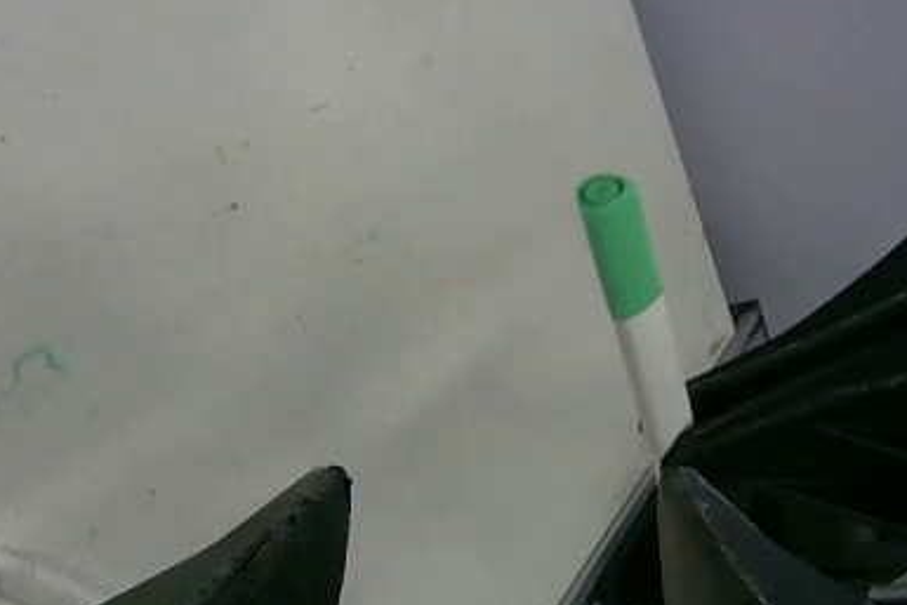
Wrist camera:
In this image, the light green cap sits on the gripper's right.
In the gripper's forward direction, the gap from the tips to the light green cap measures 5.2 centimetres.
